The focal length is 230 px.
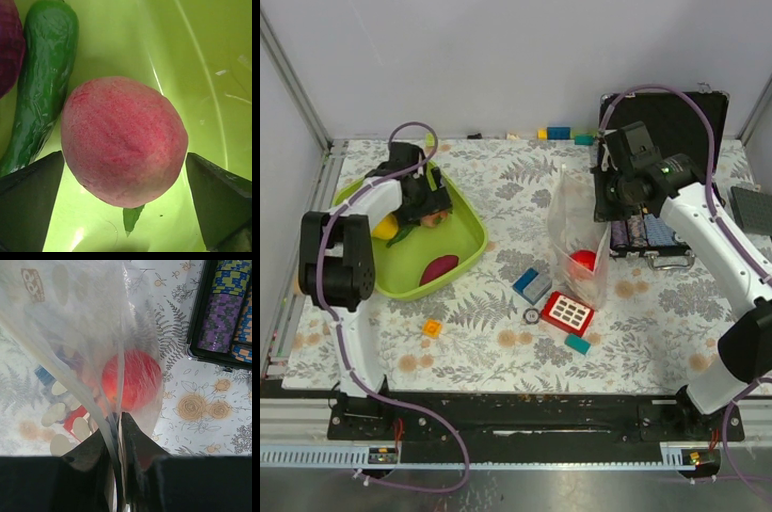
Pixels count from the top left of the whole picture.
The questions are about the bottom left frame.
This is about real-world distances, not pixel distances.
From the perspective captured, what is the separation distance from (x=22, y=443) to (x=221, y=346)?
37.4 cm

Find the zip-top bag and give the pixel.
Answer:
(27, 354)

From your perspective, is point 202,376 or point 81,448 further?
point 202,376

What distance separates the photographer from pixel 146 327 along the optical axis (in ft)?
1.088

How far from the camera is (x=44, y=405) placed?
0.391 meters

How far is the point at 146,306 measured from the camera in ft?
1.068

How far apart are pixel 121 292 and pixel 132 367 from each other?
110 mm

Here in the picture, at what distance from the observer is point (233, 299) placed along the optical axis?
26.5 cm

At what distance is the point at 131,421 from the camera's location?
123mm

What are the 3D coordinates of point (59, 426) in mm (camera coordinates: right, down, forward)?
(-118, 72, 397)

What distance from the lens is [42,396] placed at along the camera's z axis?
387 millimetres

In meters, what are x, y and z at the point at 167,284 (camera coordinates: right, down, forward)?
(0.057, -0.140, 0.314)

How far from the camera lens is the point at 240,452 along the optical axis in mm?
359

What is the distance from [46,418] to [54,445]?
0.176 feet

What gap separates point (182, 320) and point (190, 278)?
56mm

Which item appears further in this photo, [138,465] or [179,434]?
[179,434]

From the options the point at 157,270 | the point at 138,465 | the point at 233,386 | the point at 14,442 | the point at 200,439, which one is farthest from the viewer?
the point at 14,442

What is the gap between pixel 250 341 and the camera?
27.5cm
